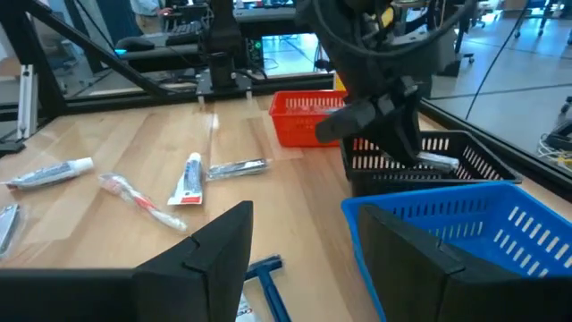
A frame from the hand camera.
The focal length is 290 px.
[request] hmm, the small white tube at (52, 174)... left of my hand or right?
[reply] Relative to the end effector, the small white tube at (52, 174) falls on the left.
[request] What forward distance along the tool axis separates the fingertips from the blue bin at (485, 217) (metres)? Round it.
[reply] Ignoring sideways offset, the blue bin at (485, 217) is ahead of the fingertips along the approach axis by 0.12 metres.
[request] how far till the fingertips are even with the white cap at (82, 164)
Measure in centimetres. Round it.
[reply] Measured along the approach axis, the fingertips are short of the white cap at (82, 164) by 27 centimetres.
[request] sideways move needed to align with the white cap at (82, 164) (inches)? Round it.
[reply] The lateral move that lines the hand up with the white cap at (82, 164) is 11 inches left.
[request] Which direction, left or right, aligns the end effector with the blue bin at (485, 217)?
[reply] For alignment with the blue bin at (485, 217), the direction of travel is right.
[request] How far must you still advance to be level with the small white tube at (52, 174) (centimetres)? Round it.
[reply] Counting only the direction the gripper points, the small white tube at (52, 174) is ahead of the jaw tips by 25 centimetres.
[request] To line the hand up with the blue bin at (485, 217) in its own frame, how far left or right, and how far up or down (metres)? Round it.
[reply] The in-plane displacement from the gripper axis to the blue bin at (485, 217) amounts to 0.17 metres right and 0.08 metres down.
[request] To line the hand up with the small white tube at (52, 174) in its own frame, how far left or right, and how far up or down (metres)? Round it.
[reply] To line the gripper up with the small white tube at (52, 174) in its own frame, it should move 0.31 metres left and 0.09 metres down.
